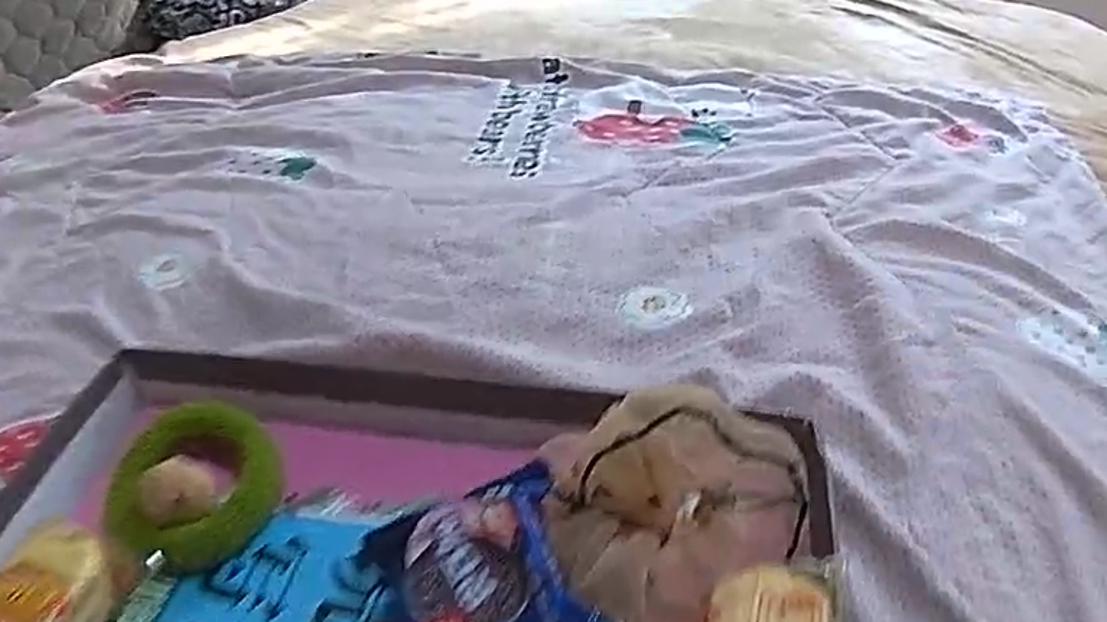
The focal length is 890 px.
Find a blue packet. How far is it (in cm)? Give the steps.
Position in the image: (481, 595)
Opposite edges: (383, 616), (556, 564)
Size in the image = sqrt((556 - 383)^2 + (616 - 564)^2) = 181 px
Physical size: about 5.8 cm
Depth = focal length * physical size / size in the image = 890 * 5.8 / 181 = 28.5 cm
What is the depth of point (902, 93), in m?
0.73
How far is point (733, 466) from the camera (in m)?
0.29
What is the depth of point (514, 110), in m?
0.67
